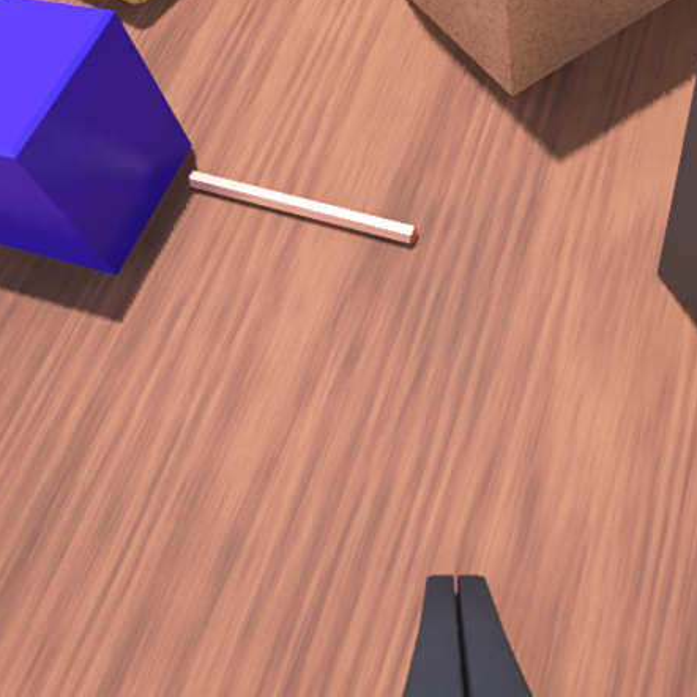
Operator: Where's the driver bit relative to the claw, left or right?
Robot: Left
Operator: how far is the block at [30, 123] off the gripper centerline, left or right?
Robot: Left: 79 millimetres
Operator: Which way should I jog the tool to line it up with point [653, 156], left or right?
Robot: Right
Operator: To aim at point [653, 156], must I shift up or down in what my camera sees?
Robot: Up
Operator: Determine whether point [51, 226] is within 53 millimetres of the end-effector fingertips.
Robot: No
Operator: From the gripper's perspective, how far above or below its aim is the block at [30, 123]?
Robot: Up: 69 millimetres
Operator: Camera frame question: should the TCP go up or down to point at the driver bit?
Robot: Up
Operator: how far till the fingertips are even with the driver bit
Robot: 72 millimetres
